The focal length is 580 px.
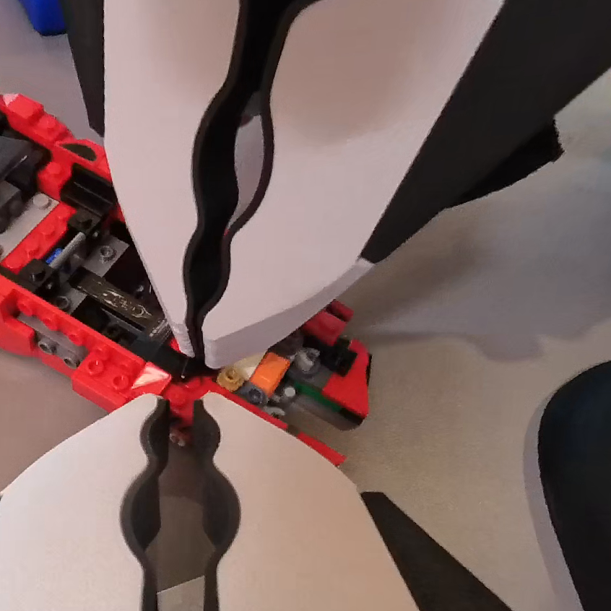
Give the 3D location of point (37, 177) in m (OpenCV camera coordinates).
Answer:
(-0.079, -0.037, 0.172)

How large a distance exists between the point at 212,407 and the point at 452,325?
0.414 ft

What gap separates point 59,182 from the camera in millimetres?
174

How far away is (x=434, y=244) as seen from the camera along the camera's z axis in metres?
0.244

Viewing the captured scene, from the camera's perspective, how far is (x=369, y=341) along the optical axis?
0.207 m

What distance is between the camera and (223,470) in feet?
0.314

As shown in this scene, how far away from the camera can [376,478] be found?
17.6 centimetres

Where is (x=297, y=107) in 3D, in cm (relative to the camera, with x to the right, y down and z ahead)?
(-0.3, -3.0, 10.5)

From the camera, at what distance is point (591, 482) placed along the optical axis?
18.3 cm

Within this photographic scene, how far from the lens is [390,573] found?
0.258 ft

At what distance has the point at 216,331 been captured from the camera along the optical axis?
13.2 cm

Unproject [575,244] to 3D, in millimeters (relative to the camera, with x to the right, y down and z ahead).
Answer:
(101, -19, 266)

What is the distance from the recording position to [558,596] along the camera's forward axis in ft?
0.560
